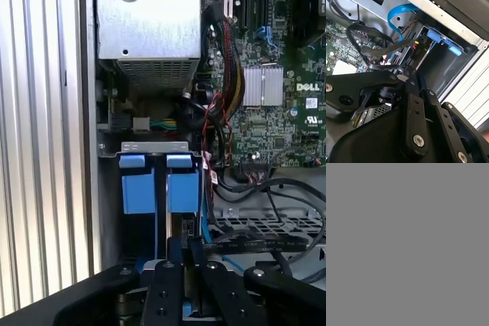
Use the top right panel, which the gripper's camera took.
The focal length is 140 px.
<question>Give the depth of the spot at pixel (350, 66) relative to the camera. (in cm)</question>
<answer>30.8 centimeters</answer>
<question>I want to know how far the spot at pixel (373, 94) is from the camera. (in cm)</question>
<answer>10.6 centimeters</answer>
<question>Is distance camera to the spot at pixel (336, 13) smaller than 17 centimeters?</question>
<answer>No</answer>
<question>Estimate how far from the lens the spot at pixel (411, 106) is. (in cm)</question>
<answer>8.8 centimeters</answer>
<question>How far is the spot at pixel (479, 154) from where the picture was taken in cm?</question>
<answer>7.9 centimeters</answer>
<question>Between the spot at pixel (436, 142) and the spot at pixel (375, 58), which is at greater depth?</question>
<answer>The spot at pixel (375, 58)</answer>
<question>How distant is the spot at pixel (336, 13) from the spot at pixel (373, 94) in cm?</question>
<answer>25.0 centimeters</answer>
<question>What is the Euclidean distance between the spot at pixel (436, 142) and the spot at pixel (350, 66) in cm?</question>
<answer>28.2 centimeters</answer>
